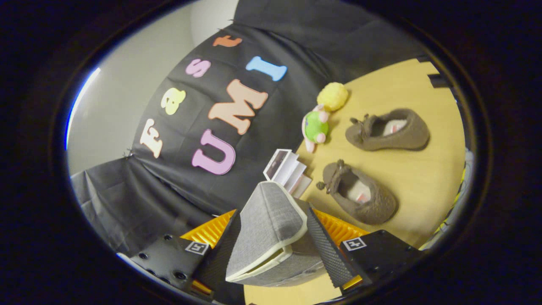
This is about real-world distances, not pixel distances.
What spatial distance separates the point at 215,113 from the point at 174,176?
0.690 m

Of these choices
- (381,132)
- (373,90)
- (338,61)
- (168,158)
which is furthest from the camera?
(168,158)

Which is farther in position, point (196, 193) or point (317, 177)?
point (196, 193)

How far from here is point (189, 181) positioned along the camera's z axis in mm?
963

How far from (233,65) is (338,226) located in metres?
1.220

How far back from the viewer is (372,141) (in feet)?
0.749

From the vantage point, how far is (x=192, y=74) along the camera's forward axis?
809 millimetres

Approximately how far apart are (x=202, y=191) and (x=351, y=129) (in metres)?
1.092

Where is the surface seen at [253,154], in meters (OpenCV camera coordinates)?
(-0.145, -0.029, 0.968)

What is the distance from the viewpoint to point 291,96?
89.6cm

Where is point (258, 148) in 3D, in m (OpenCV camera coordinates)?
(-0.112, -0.080, 0.963)

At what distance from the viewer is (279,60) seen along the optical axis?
2.696 ft

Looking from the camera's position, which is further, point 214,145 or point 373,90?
point 214,145

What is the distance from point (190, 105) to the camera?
87.2 cm

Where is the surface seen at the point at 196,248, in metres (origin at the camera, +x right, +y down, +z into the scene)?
(-0.049, 0.064, 0.058)

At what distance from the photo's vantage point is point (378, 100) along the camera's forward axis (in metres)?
0.322

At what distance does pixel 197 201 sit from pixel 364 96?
1.304m

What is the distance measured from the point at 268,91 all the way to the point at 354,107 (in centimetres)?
64.7

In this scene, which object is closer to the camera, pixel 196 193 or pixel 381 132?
pixel 381 132

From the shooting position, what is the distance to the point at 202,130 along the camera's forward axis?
0.917 meters

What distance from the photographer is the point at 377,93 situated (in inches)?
13.28

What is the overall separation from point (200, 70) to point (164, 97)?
427 mm

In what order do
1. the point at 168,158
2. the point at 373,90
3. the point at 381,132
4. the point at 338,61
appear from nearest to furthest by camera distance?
1. the point at 381,132
2. the point at 373,90
3. the point at 338,61
4. the point at 168,158
